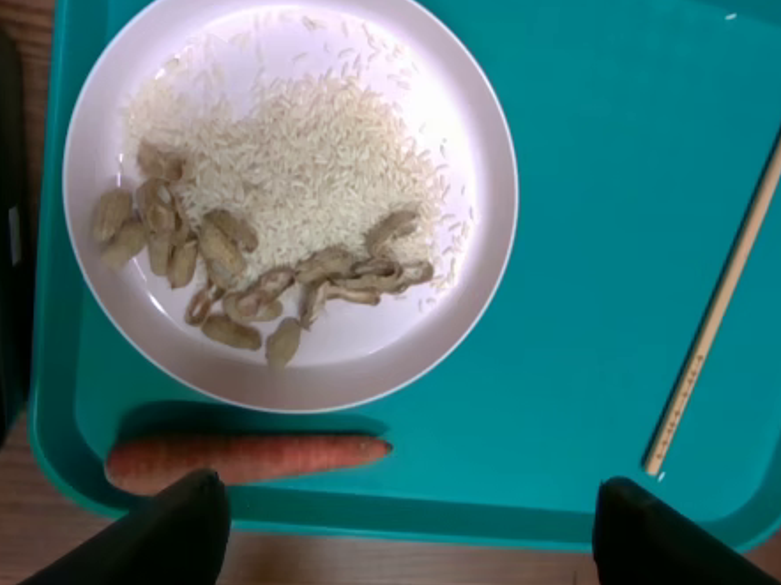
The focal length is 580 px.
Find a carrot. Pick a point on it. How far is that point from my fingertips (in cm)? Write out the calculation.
Where the fingertips would meet: pixel (407, 500), depth ≈ 9.5 cm
Carrot: pixel (151, 462), depth ≈ 25.3 cm
Ahead = object depth - fingertip depth = 25.3 - 9.5 = 15.8 cm
Right of the fingertips ≈ -11.6 cm
Down from the fingertips ≈ 4.0 cm
Total distance = sqrt(ahead^2 + right^2 + down^2) = sqrt(15.8^2 + (-11.6)^2 + 4.0^2) = 20.0 cm
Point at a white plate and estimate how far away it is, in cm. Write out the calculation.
Pixel: (241, 23)
Edges: (64, 194), (516, 194)
Size in the image = 516 - 64 = 452 px
Physical size ≈ 18.7 cm
Distance from the camera = focal length * physical size / size in the image = 580 * 18.7 / 452 = 24.0 cm
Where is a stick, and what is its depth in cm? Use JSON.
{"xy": [691, 368], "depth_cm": 31.5}
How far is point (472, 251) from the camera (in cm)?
27.1
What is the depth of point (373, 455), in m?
0.282
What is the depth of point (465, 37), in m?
0.254
